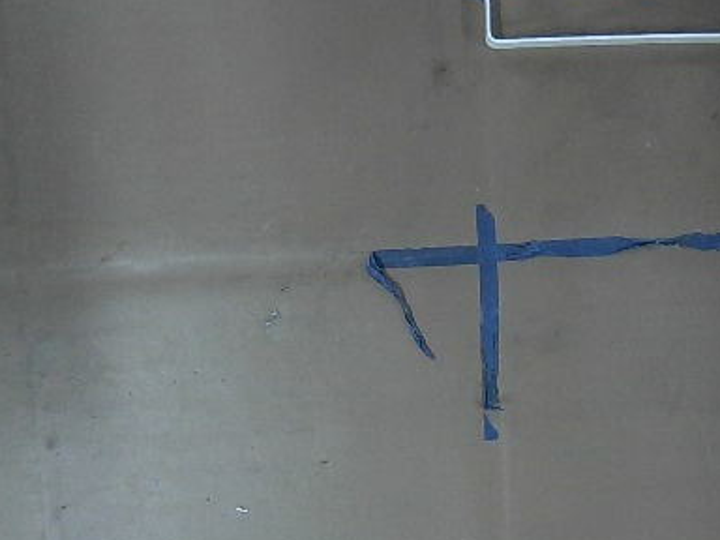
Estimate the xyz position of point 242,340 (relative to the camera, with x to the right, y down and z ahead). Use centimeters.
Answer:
(-6.4, 3.9, 47.7)

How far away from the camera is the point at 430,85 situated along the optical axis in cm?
46.5

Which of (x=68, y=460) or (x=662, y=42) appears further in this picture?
(x=68, y=460)

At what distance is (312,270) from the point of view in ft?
1.553

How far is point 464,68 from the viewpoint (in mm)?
464

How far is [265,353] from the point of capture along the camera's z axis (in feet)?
1.564

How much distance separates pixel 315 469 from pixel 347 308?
0.299 feet

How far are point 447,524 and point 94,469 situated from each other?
0.197 m

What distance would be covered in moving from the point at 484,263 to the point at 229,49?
0.177 meters

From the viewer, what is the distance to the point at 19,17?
478 mm

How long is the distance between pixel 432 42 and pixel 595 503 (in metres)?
0.266

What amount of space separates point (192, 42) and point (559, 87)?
197 millimetres

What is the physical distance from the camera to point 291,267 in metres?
0.474

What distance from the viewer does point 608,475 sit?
46.6 cm

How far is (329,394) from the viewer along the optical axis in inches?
18.71

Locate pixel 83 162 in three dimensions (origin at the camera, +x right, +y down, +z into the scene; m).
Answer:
(-0.148, -0.058, 0.479)

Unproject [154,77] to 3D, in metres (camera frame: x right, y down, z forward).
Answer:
(-0.109, -0.102, 0.475)

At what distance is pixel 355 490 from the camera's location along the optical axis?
0.476 meters

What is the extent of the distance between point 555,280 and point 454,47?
0.444ft
